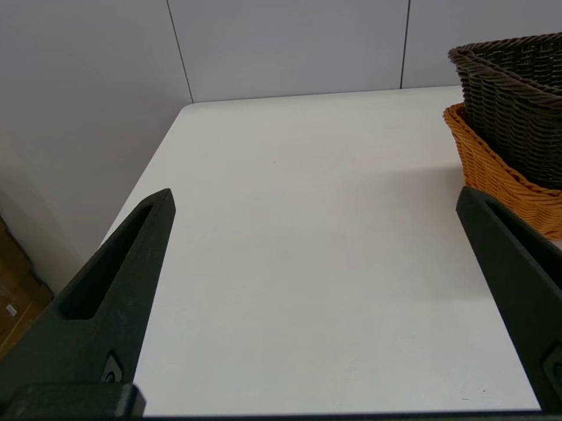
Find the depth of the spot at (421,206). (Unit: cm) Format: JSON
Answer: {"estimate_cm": 43.5}
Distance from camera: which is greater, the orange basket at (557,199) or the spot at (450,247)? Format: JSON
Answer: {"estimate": "spot at (450,247)"}
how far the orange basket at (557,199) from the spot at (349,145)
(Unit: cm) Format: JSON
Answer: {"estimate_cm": 28.9}
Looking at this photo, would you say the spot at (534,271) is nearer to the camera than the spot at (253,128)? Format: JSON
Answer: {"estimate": true}
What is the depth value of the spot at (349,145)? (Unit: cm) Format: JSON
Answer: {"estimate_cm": 54.9}
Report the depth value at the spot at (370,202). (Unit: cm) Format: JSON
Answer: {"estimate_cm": 44.9}
